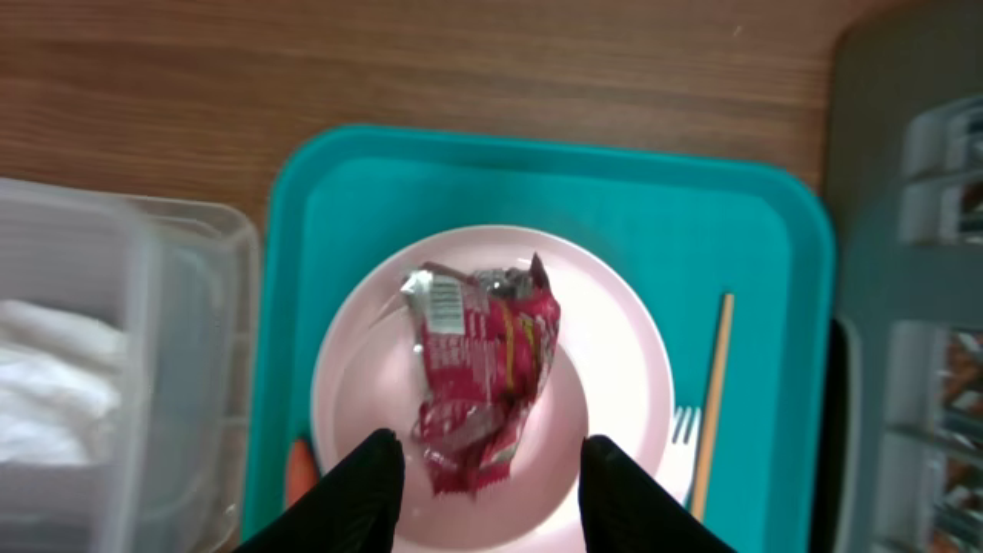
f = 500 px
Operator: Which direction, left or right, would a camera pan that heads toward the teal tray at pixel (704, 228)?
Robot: right
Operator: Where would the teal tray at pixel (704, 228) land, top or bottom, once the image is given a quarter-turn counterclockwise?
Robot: top
